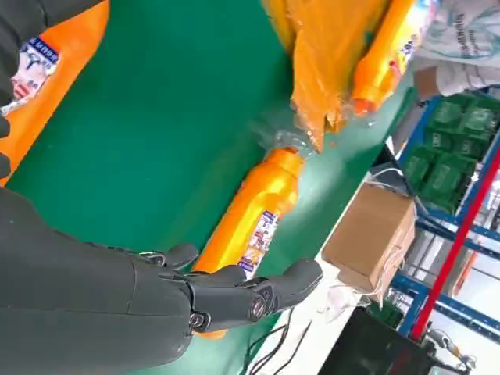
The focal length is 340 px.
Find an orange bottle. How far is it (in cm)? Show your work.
Pixel: (267, 194)
Edges: (231, 202), (275, 228)
Size in pixels = √((275 − 231)² + (228 − 202)²) = 51 px
Real size ≈ 6.8 cm
Depth = focal length × real size ÷ size in pixels = 340 × 6.8 ÷ 51 = 45.3 cm
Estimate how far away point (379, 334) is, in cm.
178.6
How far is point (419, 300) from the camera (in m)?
2.01
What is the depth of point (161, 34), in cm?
30.8
